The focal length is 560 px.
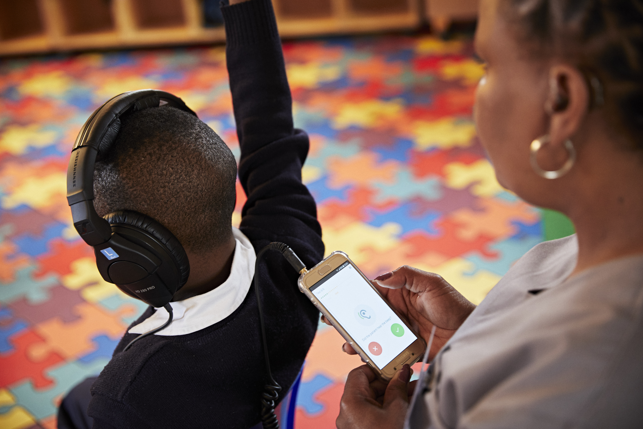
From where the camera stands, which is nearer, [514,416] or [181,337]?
[514,416]

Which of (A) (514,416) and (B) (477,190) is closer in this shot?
(A) (514,416)

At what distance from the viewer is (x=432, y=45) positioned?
14.0 ft

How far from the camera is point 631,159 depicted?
0.50 meters

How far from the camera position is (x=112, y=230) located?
30.3 inches

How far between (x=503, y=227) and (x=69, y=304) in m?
1.73

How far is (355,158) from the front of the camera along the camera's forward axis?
2.96m

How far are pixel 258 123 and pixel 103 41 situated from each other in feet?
15.1

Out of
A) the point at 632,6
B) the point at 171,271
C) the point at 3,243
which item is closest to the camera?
the point at 632,6

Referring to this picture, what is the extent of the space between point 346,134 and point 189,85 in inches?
59.9

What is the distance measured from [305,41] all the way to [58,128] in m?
2.16

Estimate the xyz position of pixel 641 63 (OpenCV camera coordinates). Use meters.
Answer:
(0.27, -0.13, 0.47)

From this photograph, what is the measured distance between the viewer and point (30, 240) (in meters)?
2.55

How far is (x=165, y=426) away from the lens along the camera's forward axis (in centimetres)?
79

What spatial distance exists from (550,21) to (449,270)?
1.66 m

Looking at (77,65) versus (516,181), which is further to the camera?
(77,65)

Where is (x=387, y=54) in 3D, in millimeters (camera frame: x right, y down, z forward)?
(500, -1208, 4238)

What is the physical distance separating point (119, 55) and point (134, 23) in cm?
33

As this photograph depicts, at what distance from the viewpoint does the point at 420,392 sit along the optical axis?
63 cm

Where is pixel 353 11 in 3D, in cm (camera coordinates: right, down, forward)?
(27, -170, 470)

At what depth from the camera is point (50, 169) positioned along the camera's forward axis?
10.4ft

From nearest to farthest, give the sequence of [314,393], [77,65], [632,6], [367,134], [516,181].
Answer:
[632,6], [516,181], [314,393], [367,134], [77,65]

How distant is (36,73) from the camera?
15.5 feet
